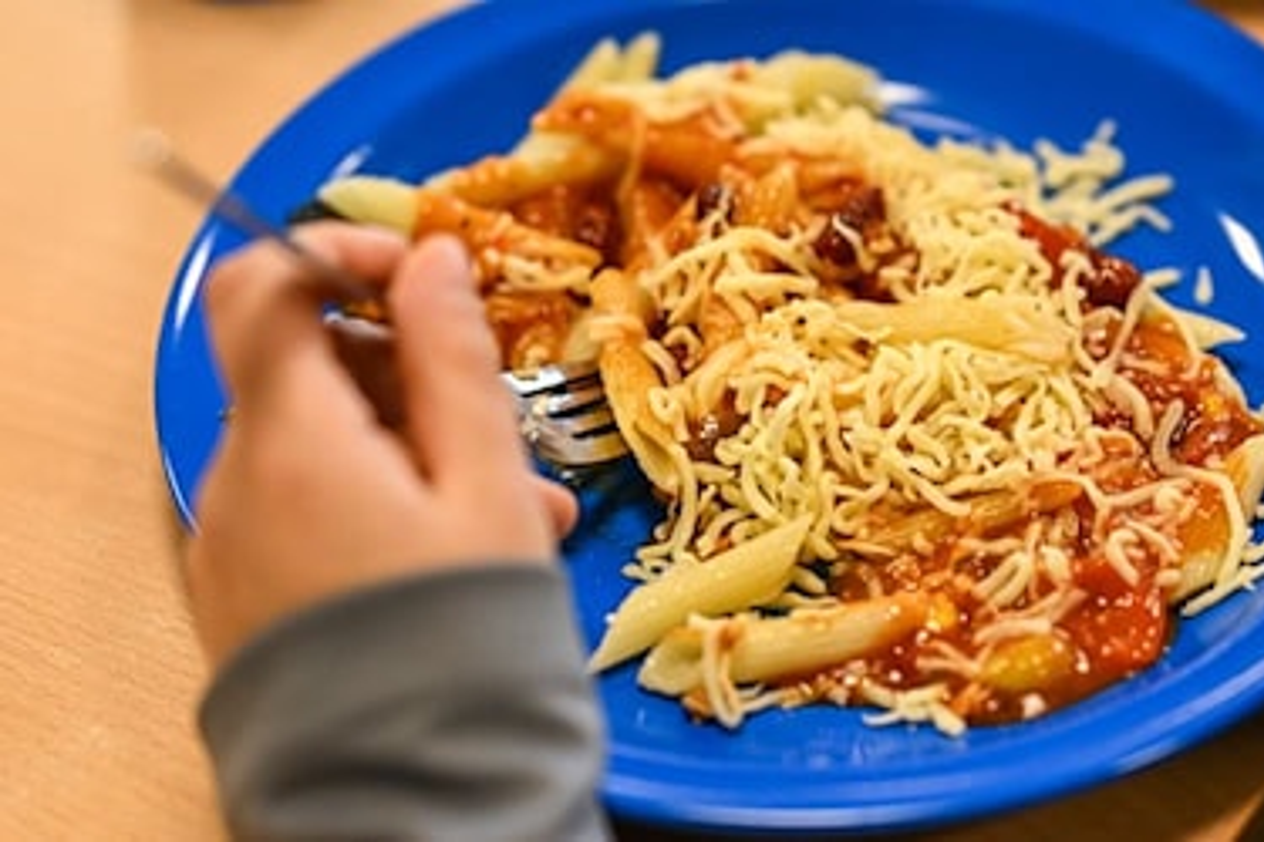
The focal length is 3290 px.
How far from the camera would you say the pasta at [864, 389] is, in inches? 25 inches
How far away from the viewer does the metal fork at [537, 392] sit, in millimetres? 630 millimetres
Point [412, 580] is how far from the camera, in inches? 18 inches
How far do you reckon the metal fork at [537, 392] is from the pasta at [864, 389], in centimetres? 6 centimetres
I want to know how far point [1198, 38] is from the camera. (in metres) 0.71 metres
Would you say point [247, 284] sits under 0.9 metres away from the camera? Yes
